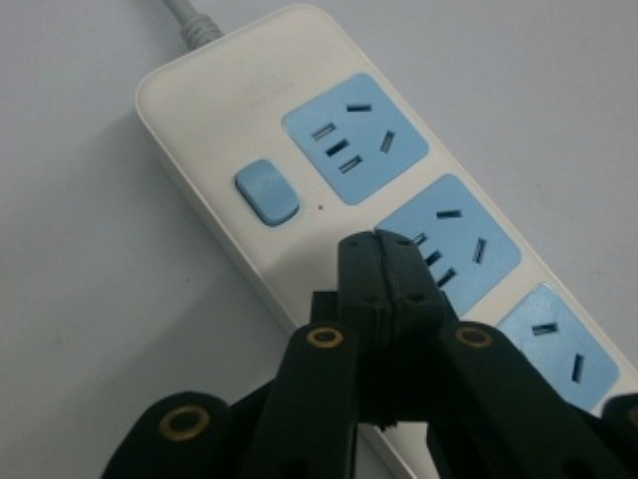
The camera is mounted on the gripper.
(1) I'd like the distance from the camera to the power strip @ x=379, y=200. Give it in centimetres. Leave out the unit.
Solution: 12.6
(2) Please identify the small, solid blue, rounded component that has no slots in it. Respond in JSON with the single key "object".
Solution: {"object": "switch"}
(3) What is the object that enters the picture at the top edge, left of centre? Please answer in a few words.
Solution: A grey power cord
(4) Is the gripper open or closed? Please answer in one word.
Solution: Closed
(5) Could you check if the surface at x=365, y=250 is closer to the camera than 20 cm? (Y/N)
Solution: Y
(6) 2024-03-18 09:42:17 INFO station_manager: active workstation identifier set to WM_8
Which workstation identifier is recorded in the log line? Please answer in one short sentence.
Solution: The recorded workstation identifier is WM_8.
